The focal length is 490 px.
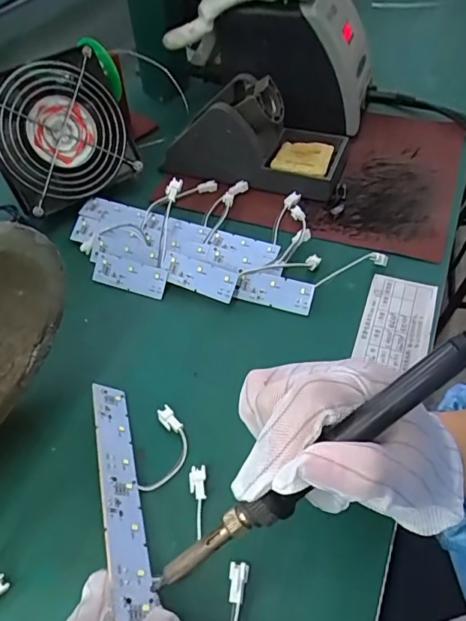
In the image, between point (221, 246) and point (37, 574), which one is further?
point (221, 246)

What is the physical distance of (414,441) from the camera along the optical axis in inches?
8.40

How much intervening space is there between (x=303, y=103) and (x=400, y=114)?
12.3 centimetres

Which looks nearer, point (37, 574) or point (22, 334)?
point (37, 574)

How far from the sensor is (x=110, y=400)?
32.4cm

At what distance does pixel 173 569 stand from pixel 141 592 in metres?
0.024

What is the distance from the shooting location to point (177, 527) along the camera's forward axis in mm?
282

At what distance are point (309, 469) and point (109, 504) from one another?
5.07 inches

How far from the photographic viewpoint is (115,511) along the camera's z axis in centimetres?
26.6

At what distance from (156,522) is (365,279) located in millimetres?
249

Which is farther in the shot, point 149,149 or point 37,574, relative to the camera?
point 149,149

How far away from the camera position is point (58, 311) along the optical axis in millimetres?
313

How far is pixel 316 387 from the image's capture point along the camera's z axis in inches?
8.23

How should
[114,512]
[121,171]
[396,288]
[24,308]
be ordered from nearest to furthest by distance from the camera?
[114,512] → [24,308] → [396,288] → [121,171]

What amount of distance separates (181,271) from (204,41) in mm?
288

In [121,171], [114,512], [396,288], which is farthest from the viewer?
[121,171]

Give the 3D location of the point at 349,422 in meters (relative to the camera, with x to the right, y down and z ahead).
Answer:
(0.050, 0.048, 0.210)

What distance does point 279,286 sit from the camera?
1.252ft

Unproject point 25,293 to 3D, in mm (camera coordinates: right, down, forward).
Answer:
(-127, -10, 298)

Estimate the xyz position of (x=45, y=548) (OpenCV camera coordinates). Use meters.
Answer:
(-0.107, 0.136, 0.277)

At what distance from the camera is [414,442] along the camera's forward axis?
0.700 feet

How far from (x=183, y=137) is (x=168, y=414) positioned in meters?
0.284

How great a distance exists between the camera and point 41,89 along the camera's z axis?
0.418 meters
